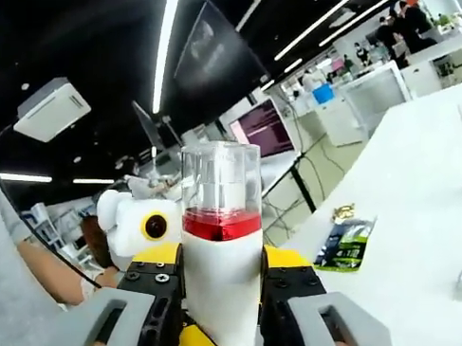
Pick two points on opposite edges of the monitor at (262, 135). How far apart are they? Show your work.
True size ≈ 20.7 cm
Opposite edges: (250, 111), (272, 155)
Size in the image = √((272 - 250)² + (155 - 111)²) = 49 px
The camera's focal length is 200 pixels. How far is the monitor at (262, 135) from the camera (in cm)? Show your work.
Depth = focal length × true size / size in the image = 200 × 20.7 / 49 = 84.5 cm
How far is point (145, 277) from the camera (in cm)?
6.7
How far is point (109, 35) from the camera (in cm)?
180.7
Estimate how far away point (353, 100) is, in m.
1.033
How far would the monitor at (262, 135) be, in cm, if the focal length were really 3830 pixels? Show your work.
Depth = focal length × true size / size in the image = 3830 × 20.7 / 49 = 1618.0 cm
